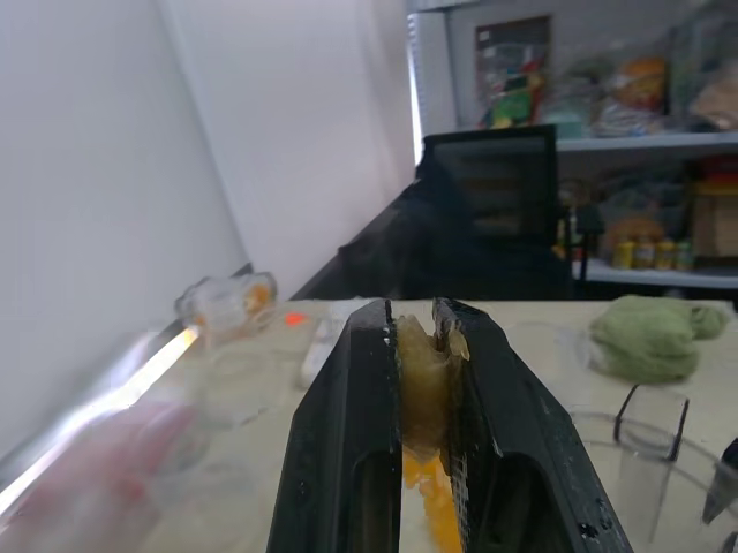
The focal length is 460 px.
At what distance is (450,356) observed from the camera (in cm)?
7.9

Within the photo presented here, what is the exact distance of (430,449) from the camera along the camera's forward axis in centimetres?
7.9

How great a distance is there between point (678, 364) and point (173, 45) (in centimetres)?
96.3

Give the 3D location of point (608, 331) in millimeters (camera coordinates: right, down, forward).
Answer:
(290, 63, 540)

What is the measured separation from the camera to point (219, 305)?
0.71 meters

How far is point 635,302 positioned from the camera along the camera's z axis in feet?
1.98

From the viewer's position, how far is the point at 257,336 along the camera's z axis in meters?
0.71

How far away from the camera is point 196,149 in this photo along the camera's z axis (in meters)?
0.92

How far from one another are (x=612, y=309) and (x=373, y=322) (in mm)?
579

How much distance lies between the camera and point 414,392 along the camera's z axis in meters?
0.08

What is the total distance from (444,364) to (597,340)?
0.55m

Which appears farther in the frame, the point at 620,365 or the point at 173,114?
the point at 173,114

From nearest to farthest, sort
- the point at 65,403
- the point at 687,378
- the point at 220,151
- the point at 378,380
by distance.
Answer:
the point at 378,380 < the point at 687,378 < the point at 65,403 < the point at 220,151

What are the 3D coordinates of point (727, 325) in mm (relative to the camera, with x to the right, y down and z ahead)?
(448, 58, 554)

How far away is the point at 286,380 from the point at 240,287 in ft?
0.71

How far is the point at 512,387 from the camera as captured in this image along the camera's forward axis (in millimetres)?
67

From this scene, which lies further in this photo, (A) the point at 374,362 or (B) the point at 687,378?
(B) the point at 687,378

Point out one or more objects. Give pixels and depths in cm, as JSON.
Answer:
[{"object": "pulp", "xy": [423, 386], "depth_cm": 7.7}]
